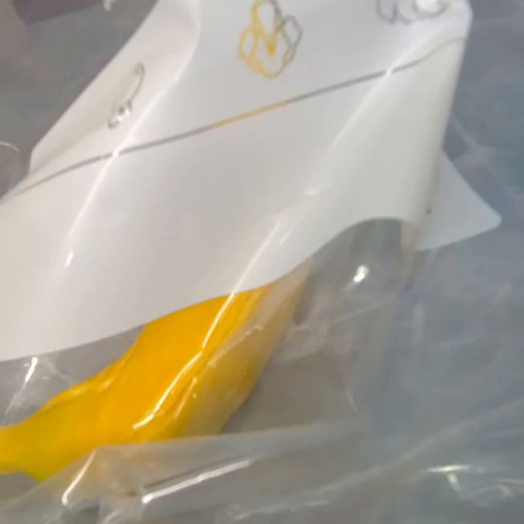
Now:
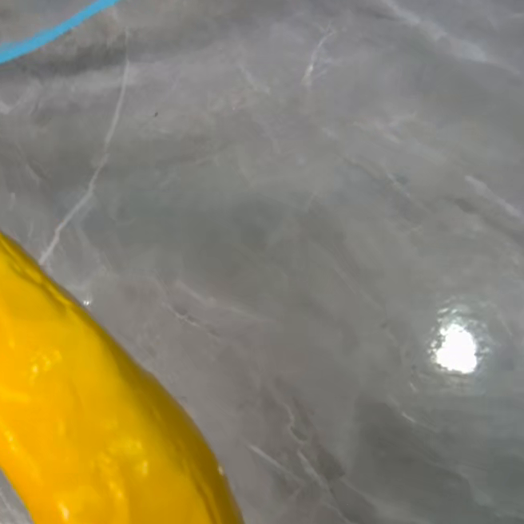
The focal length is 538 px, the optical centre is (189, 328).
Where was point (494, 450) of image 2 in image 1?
out of view
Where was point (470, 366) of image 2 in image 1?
out of view
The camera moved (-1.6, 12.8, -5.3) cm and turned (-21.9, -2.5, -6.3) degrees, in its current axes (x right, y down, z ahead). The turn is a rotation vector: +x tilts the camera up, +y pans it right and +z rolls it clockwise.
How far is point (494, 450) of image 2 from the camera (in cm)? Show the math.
In image 1: out of view, so can't triangulate
Estimated depth ≈ 14.1 cm
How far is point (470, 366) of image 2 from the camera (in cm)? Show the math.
In image 1: out of view, so can't triangulate
Estimated depth ≈ 14.6 cm
